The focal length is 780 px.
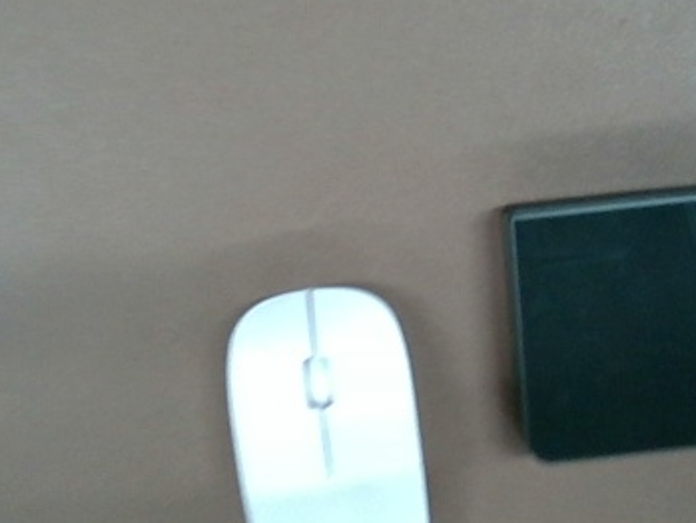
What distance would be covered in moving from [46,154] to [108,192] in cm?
2.2

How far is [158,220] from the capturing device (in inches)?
9.85

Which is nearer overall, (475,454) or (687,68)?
(687,68)

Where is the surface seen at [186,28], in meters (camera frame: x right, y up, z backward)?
(-0.048, 0.070, -0.241)

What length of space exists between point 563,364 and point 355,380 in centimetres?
6.6

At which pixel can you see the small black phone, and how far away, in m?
(631, 324), 0.237 m

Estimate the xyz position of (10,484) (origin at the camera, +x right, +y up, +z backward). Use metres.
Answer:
(-0.117, -0.077, -0.265)

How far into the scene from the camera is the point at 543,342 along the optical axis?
0.239m

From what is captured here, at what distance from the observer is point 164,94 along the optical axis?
0.244 metres

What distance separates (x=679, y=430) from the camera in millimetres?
240

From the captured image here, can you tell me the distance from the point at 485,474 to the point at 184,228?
0.424ft

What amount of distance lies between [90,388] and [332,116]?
0.394ft

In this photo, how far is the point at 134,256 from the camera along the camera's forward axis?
252 mm

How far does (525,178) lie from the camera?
243mm

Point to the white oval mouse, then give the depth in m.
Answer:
(328, 470), 0.237 m

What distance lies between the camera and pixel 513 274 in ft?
0.779

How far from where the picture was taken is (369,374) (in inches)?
9.14

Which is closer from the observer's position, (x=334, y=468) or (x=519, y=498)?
(x=334, y=468)
